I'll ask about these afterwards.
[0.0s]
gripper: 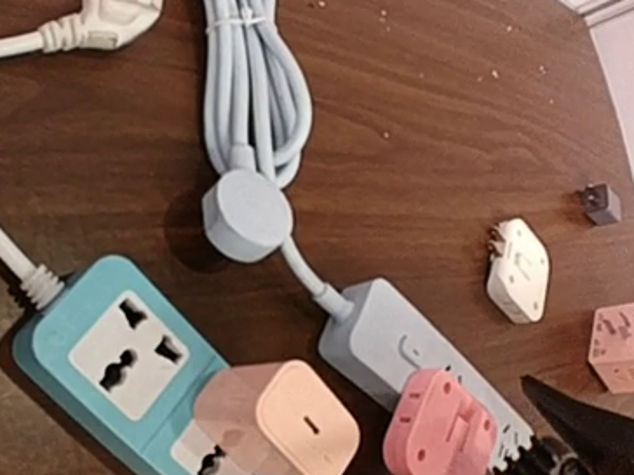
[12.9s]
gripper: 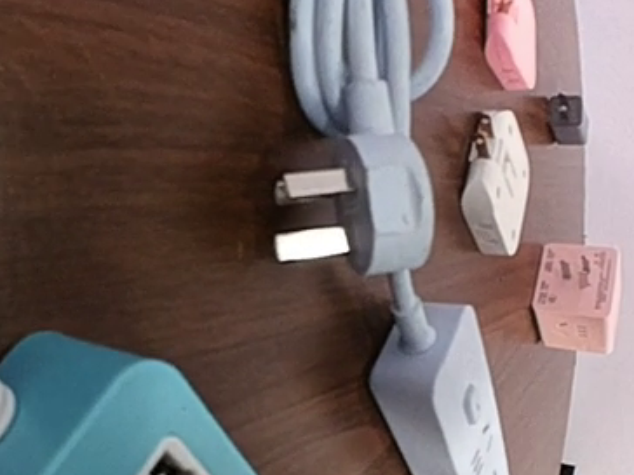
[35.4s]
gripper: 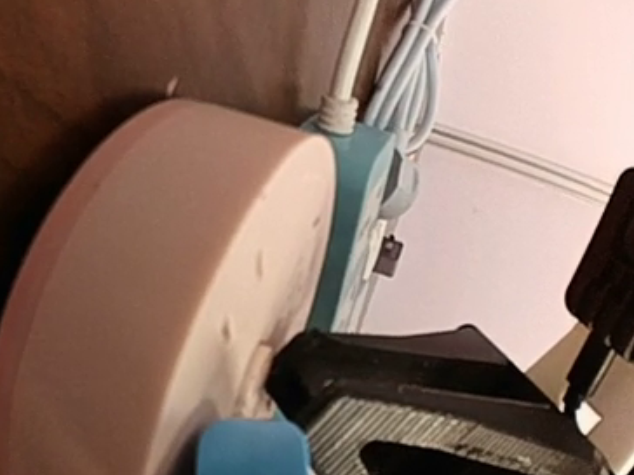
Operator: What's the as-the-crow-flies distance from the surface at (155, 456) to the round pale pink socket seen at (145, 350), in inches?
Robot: About 0.6 inches.
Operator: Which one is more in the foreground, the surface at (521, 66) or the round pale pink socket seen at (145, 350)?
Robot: The round pale pink socket seen at (145, 350).
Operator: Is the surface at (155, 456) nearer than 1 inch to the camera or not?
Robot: No.
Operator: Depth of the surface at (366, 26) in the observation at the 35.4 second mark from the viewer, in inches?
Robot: About 7.4 inches.
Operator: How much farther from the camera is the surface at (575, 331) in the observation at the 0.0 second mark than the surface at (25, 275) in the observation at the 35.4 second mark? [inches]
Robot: 16.0 inches.
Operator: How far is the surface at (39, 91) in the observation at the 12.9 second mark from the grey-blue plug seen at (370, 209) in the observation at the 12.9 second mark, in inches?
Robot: About 3.0 inches.
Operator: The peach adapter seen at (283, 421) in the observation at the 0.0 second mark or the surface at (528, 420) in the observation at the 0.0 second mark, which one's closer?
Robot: The peach adapter seen at (283, 421) in the observation at the 0.0 second mark.
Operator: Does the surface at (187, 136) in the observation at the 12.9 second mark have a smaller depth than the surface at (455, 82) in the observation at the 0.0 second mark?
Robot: Yes.
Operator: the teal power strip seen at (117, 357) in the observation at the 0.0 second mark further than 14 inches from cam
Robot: No.
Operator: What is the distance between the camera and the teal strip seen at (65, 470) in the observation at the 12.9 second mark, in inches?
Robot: About 2.7 inches.
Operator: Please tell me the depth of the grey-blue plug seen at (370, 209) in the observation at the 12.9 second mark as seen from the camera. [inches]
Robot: About 5.3 inches.
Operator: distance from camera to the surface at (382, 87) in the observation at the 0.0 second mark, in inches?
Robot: About 14.4 inches.
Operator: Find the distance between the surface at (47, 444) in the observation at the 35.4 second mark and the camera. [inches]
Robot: About 2.7 inches.
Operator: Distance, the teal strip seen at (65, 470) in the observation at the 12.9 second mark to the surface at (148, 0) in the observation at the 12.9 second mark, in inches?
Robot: About 3.8 inches.
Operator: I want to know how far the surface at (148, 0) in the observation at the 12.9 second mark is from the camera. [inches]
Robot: About 4.6 inches.
